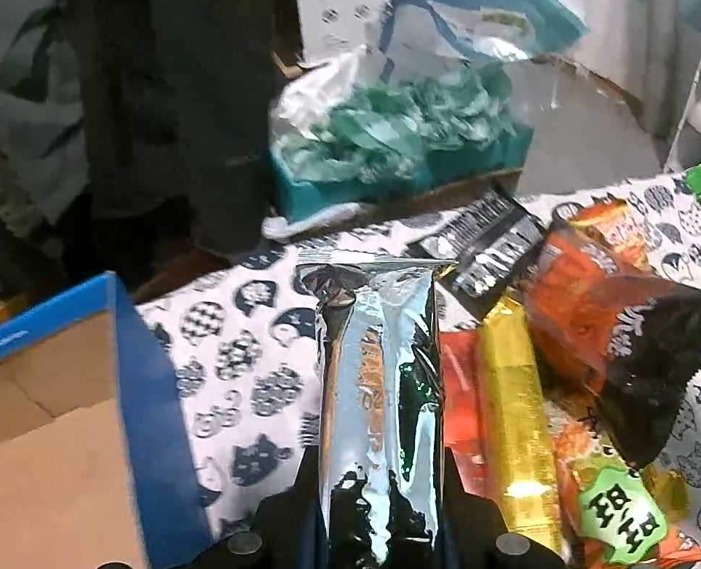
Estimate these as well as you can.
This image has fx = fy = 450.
Q: Less than 0.61 m between the lens and the open blue cardboard box at (x=14, y=478)?
A: yes
Q: Estimate how far the open blue cardboard box at (x=14, y=478) lies from pixel (x=531, y=335) in the physical scene. Use m.
A: about 0.425 m
Q: In terms of depth, which comes first from the camera: the black pack at (x=486, y=246) or the yellow bar at (x=515, y=412)?
A: the yellow bar
Q: Give me the depth of the long silver foil snack pack at (x=377, y=435). Use m.
A: about 0.093 m
